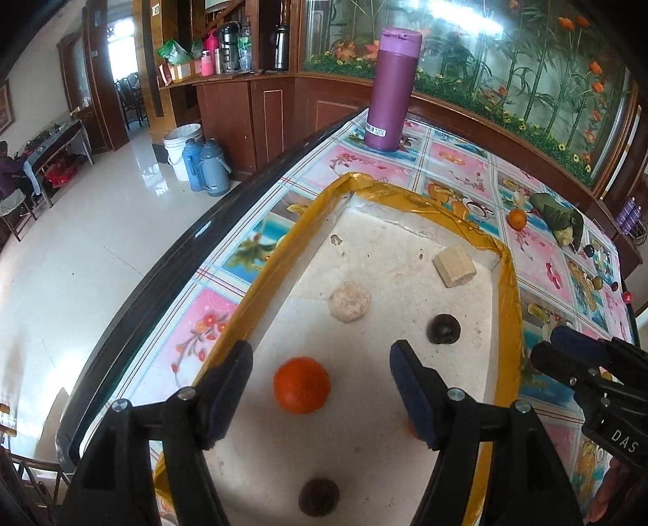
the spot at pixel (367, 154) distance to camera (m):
0.350
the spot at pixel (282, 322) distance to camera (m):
0.180
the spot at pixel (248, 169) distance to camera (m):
1.408
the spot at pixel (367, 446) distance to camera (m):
0.133
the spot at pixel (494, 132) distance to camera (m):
0.790
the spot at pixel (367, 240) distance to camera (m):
0.230
